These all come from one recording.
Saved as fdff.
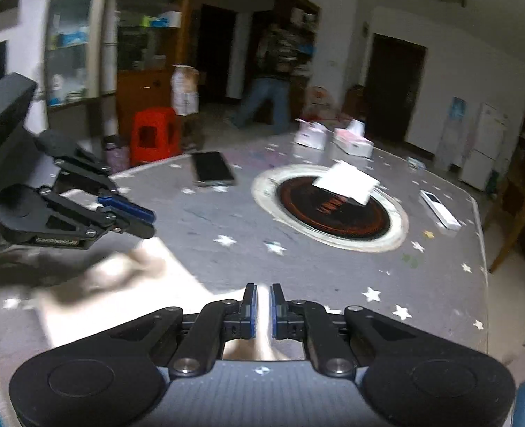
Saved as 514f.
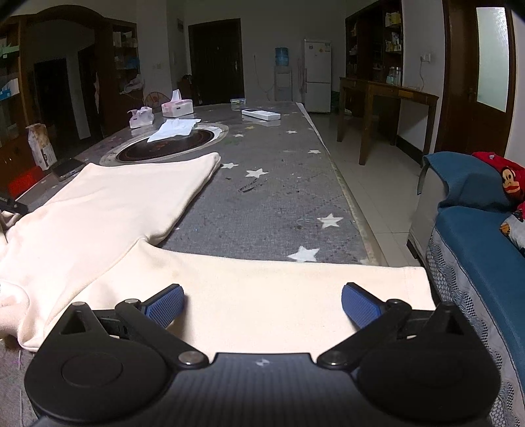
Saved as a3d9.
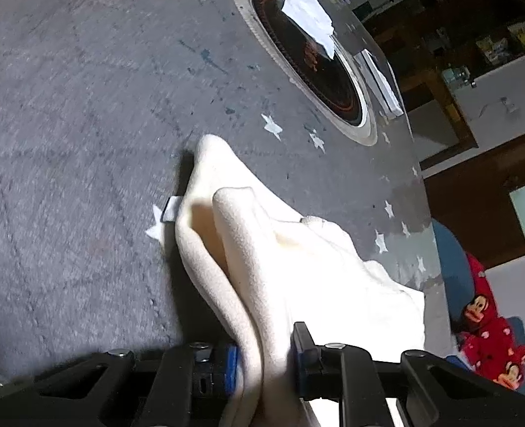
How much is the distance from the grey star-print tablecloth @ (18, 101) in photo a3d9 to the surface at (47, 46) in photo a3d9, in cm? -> Approx. 4.2 cm
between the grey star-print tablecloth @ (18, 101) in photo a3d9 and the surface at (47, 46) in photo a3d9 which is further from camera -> The surface at (47, 46) in photo a3d9
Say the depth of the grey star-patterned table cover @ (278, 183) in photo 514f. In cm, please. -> Approx. 29.4 cm
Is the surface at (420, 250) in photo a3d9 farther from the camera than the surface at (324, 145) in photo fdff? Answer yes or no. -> No
